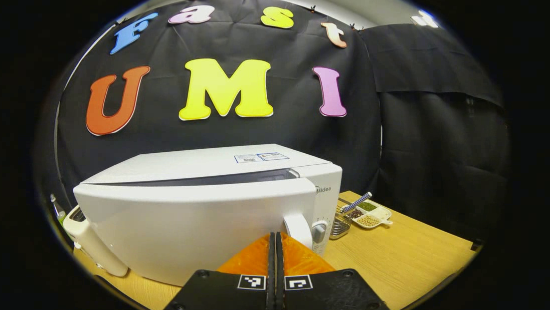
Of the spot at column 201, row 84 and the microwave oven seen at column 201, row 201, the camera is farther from the spot at column 201, row 84.
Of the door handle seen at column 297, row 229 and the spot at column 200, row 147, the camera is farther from the spot at column 200, row 147.
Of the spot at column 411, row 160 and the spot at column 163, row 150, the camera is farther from the spot at column 411, row 160.
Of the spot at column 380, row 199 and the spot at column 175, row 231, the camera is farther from the spot at column 380, row 199.
